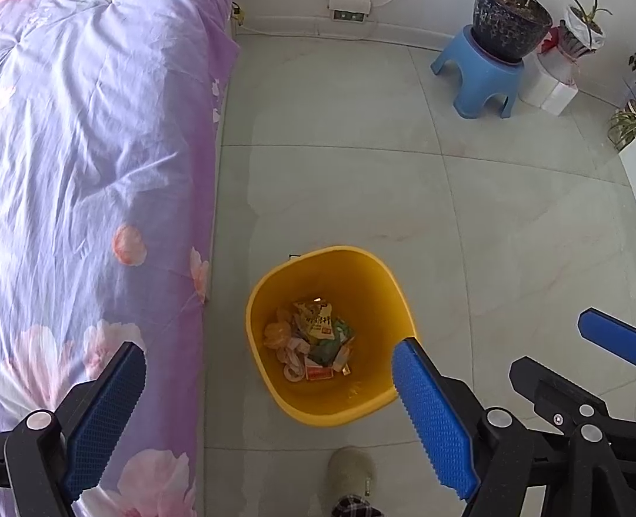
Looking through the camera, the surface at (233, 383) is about 765 mm away.
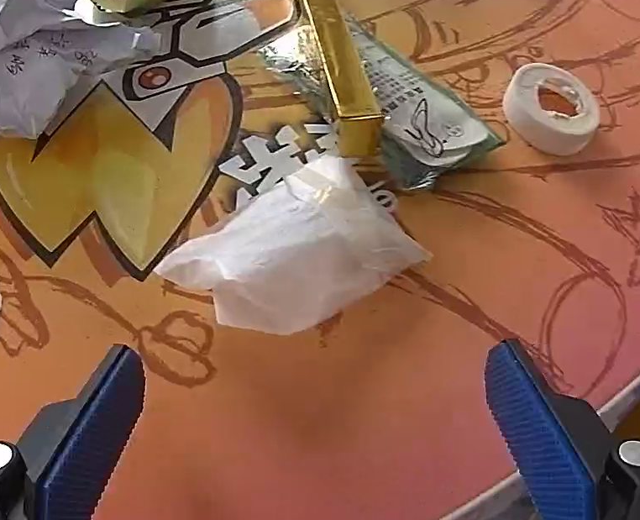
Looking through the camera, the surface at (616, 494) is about 69 mm away.
